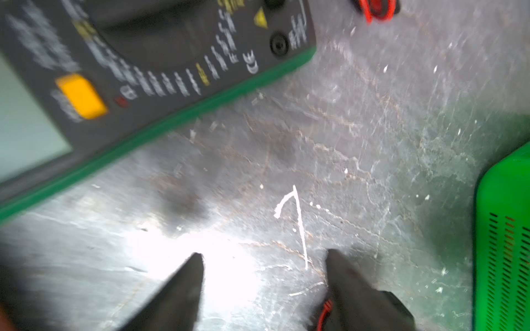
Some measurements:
Prompt: In 3D, how far are the fingertips from the green multimeter located at column 113, row 69?
Response: 4.0 inches

